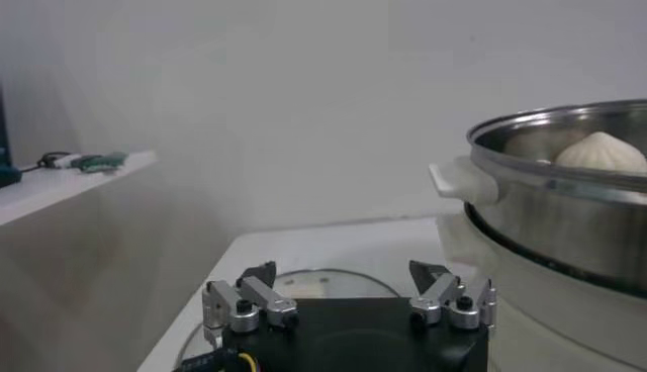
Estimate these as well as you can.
closer: the bun seen at column 603, row 153 or the lid seen at column 324, row 281 = bun
closer: point column 311, row 227 or point column 186, row 335 = point column 186, row 335
closer: point column 161, row 223 or point column 452, row 117 = point column 452, row 117
point column 22, row 82 distance to camera (centimeters) = 66
camera depth of point column 128, row 266 (centimeters) = 77
estimated depth of point column 187, row 163 (centimeters) = 68
